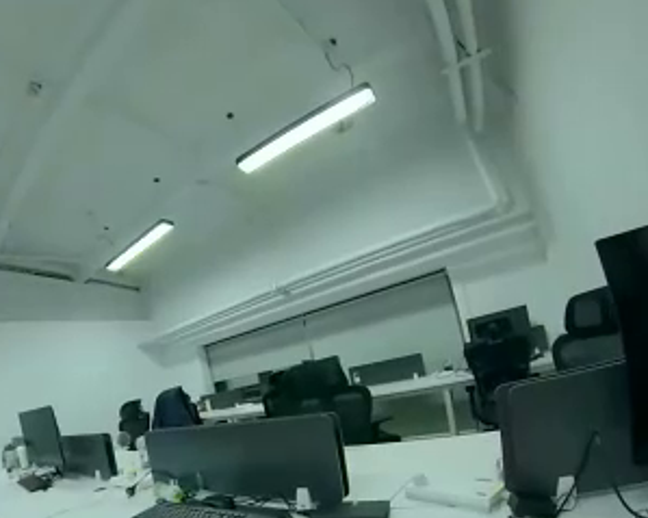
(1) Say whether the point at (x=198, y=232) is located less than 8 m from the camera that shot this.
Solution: yes
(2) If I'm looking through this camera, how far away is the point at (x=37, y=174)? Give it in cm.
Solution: about 246.1 cm
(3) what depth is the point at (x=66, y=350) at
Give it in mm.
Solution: about 3411 mm
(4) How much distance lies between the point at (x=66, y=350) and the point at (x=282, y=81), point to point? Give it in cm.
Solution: about 414.5 cm
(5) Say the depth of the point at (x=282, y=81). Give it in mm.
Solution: about 2920 mm
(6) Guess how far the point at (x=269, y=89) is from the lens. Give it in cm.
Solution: about 295.3 cm
